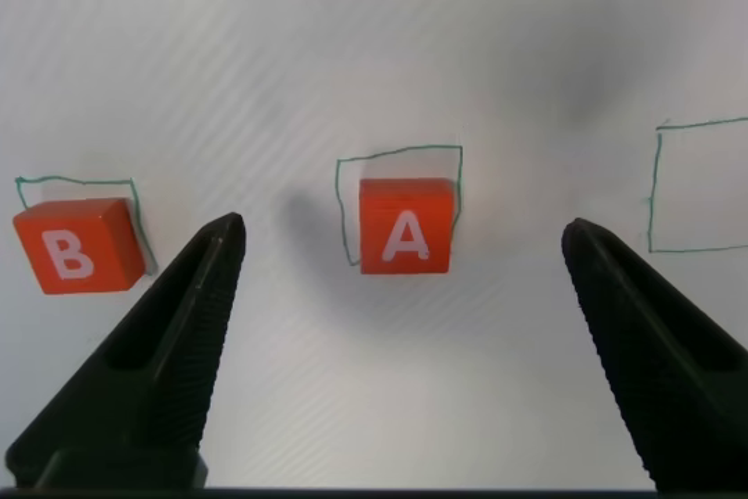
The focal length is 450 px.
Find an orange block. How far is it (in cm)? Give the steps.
Pixel: (76, 233)
Opposite edges: (77, 200), (82, 291)
Size in pixels = √((82 − 77)² + (291 − 200)²) = 91 px
Physical size ≈ 3.1 cm
Depth = focal length × physical size / size in pixels = 450 × 3.1 / 91 = 15.3 cm
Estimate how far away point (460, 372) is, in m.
0.188
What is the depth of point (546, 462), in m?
0.212
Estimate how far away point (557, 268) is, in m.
0.167
